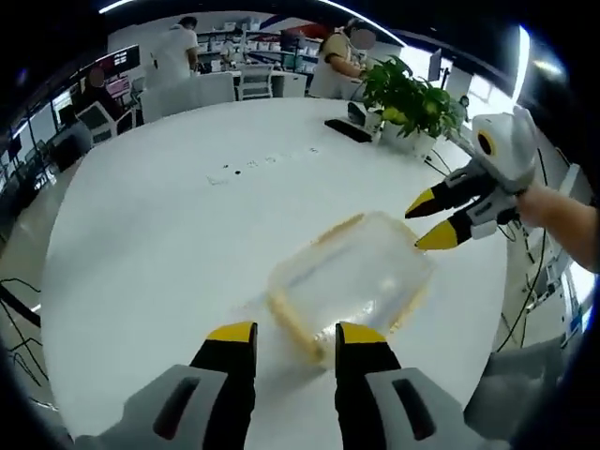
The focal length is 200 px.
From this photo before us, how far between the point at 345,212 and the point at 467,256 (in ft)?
1.00

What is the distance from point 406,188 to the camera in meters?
0.43

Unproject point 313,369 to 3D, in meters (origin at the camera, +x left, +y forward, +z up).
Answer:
(-0.017, 0.171, -0.144)

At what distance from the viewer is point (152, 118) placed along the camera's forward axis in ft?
1.92

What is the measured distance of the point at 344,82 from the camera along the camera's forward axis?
105.9cm

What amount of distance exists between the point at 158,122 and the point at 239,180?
0.60 m

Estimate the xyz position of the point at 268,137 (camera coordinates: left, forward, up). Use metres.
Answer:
(0.078, 0.491, 0.256)

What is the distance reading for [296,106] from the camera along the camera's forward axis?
2.525ft

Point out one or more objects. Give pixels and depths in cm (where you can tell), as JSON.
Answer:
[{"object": "clear plastic food container", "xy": [352, 281]}, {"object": "white round desk", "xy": [168, 235], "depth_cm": 24.9}, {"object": "potted plant", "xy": [410, 98], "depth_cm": 43.8}]

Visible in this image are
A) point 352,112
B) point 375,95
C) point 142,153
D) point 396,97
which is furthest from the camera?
point 352,112

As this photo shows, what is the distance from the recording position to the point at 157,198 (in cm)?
29.4

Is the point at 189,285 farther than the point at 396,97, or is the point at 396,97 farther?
the point at 396,97

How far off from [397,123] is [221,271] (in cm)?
61.3

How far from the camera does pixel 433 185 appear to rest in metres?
0.49

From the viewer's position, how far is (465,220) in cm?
15.0

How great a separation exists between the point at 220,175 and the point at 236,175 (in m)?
0.03

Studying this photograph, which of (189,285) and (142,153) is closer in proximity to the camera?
(189,285)

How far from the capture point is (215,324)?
0.19m
